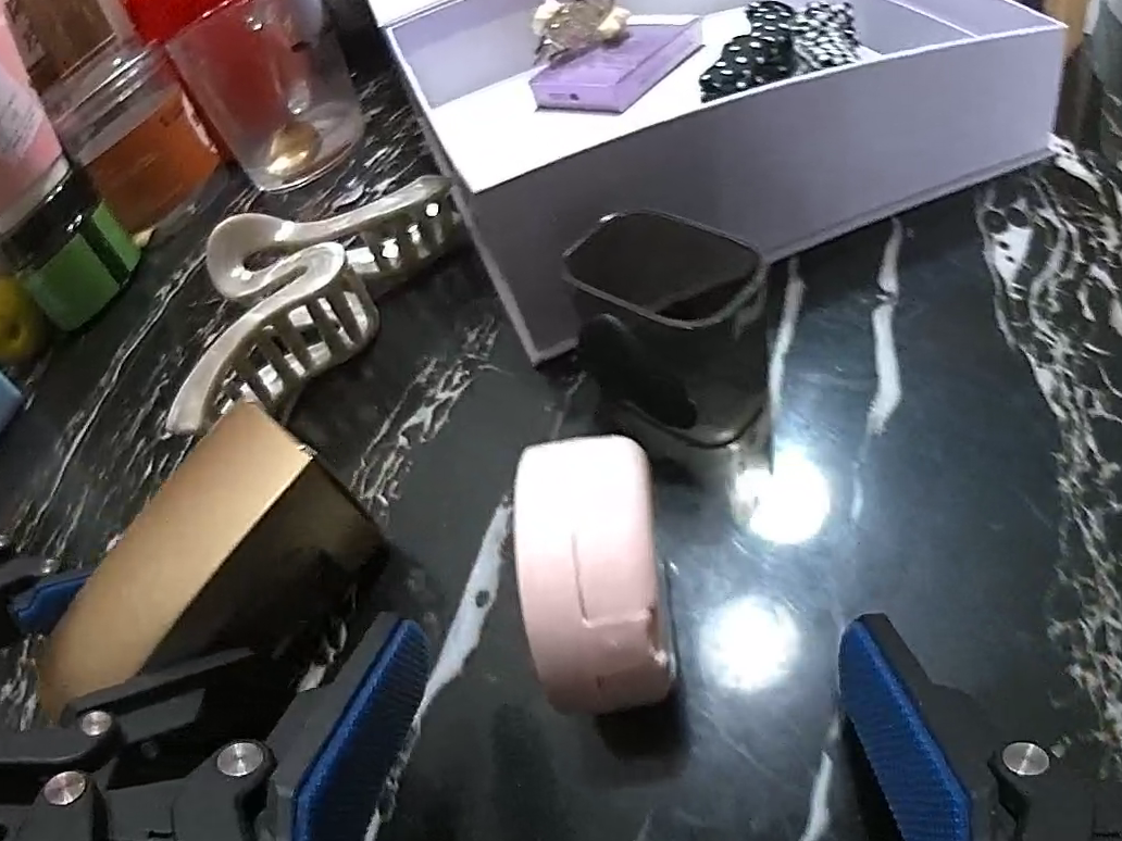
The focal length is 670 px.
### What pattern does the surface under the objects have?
It is black with white, marble-like veins.

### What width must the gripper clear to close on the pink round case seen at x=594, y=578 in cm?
2.2

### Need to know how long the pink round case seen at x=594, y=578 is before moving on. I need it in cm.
4.7

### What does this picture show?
A gripper with blue-padded fingers is positioned around a pink rounded object on a dark, shiny surface, with various other small items nearby.

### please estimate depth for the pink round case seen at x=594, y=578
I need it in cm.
9.7

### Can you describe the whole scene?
A glossy dark countertop holds a pink rounded object, a dark cup-like container, a gold-and-dark box and a pale claw hair clip. Behind them is an open lilac box with a purple item and dotted black-and-white fabric inside, while jars and a clear cup stand at the upper left. The blue-padded fingers of a gripper reach in from the bottom of the view.

